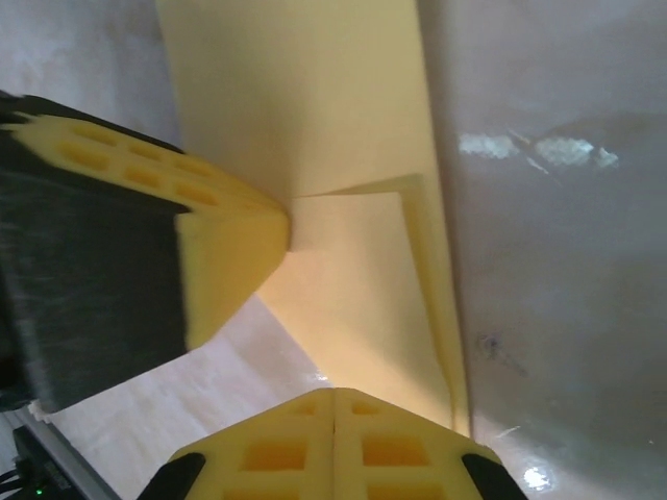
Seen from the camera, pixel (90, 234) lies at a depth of 7cm.
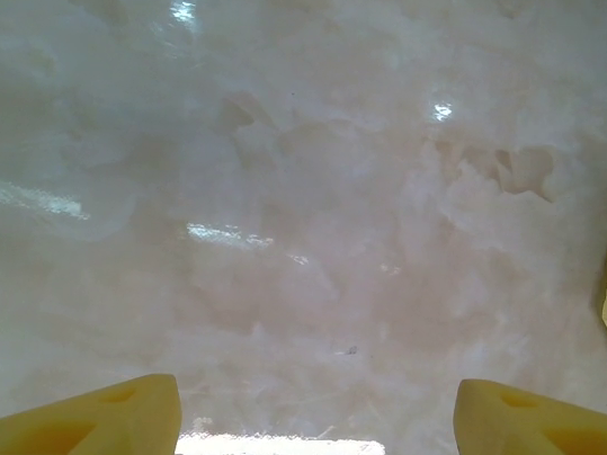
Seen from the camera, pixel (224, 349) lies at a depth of 17cm.
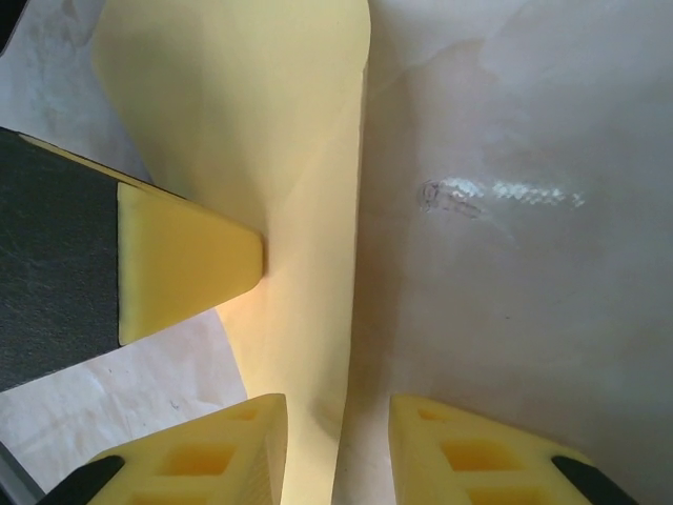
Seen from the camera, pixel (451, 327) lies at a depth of 9cm.
